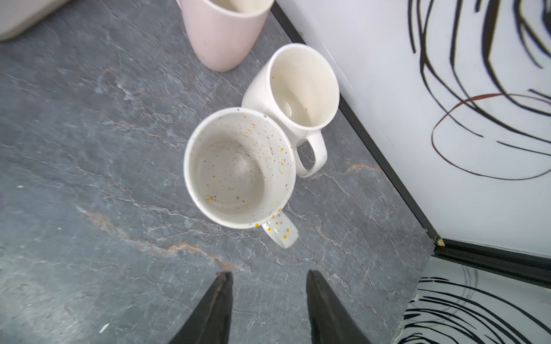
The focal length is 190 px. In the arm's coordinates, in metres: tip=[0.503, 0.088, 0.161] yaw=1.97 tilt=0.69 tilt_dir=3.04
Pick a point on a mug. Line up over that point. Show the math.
Mug: pixel (240, 170)
Spot straight below the gripper: (220, 231)
Error right in the picture ≈ 0.019 m
Error up in the picture ≈ 0.069 m
Picture right, in the arm's axes = (cos(yaw), sin(yaw)) = (cos(1.97), sin(1.97)) = (-0.389, 0.921)
Picture up, in the arm's axes = (-sin(yaw), cos(yaw)) = (-0.921, -0.389)
Move = error right × picture right + error up × picture up = 0.019 × (-0.389, 0.921) + 0.069 × (-0.921, -0.389) = (-0.071, -0.009) m
New position = tip + move = (0.503, 0.088) + (-0.071, -0.009) = (0.432, 0.079) m
Distance to move = √((-0.071)² + (-0.009)²) = 0.072 m
Lined up already (within 0.02 m)? 0.072 ≥ 0.02, so no
